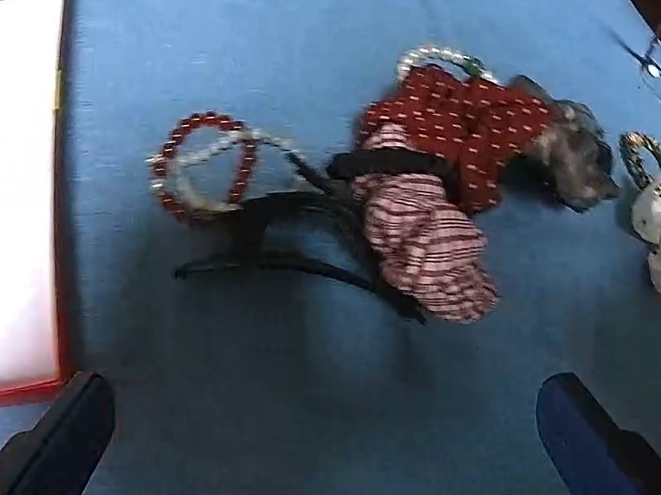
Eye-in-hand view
[INFO] width (the red-and-white checked fabric scrunchie seen at (430, 247)) (cm): 4.1
[INFO] the red-and-white checked fabric scrunchie seen at (430, 247) range from camera (cm): 18.3
